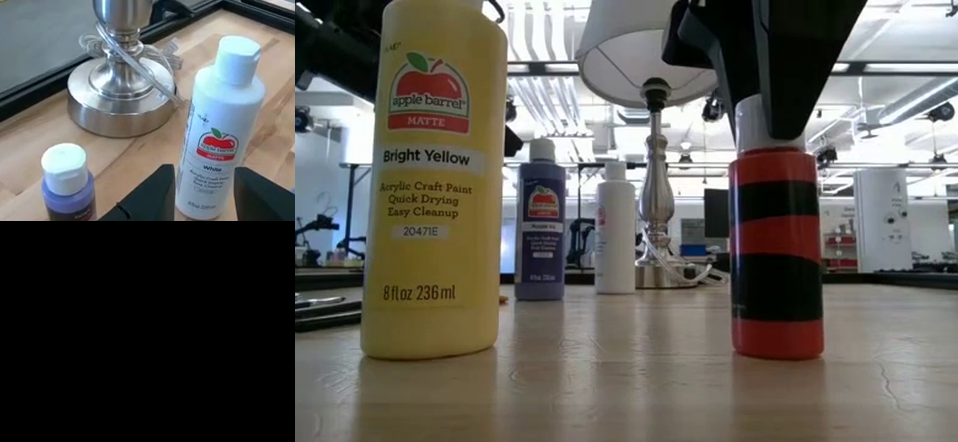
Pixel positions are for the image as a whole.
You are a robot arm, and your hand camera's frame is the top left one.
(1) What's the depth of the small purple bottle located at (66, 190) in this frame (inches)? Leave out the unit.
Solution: 7.8
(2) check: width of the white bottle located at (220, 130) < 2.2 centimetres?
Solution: No
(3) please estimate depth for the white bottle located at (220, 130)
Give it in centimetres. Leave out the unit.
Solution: 21.7
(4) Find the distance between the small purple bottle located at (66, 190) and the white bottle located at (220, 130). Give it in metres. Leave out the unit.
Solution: 0.106
